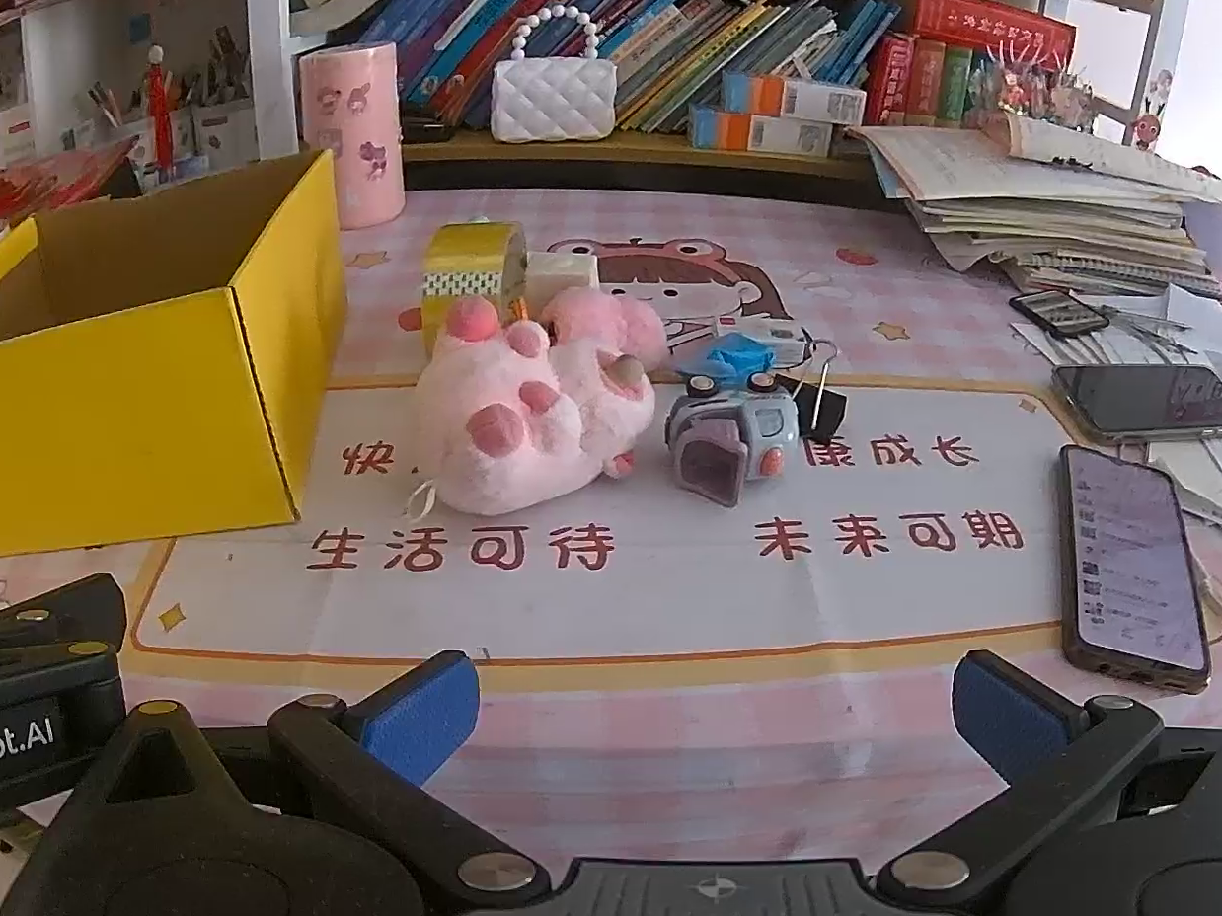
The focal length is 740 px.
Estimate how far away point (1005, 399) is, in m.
0.445
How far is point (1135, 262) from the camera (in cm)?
56.3
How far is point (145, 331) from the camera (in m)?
0.217
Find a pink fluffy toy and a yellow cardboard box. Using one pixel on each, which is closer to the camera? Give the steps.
Pink fluffy toy: pixel (521, 420), depth ≈ 27.2 cm
Yellow cardboard box: pixel (143, 353), depth ≈ 22.2 cm
Compare the depths: 22.2 < 27.2
Closer to the camera: yellow cardboard box
